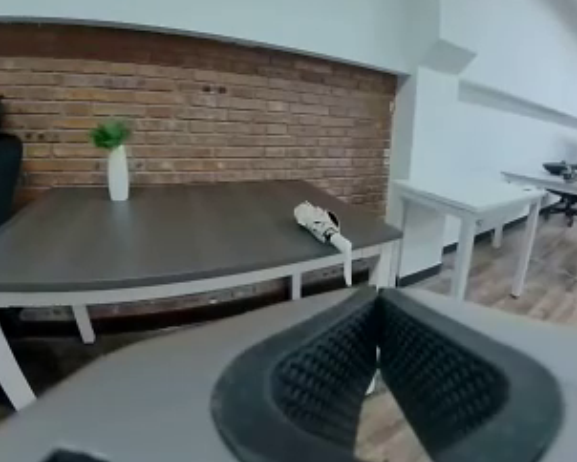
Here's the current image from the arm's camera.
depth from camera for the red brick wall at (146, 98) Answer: about 121 cm
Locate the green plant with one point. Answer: (113, 165)
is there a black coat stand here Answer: no
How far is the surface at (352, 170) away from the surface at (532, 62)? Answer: about 247 cm
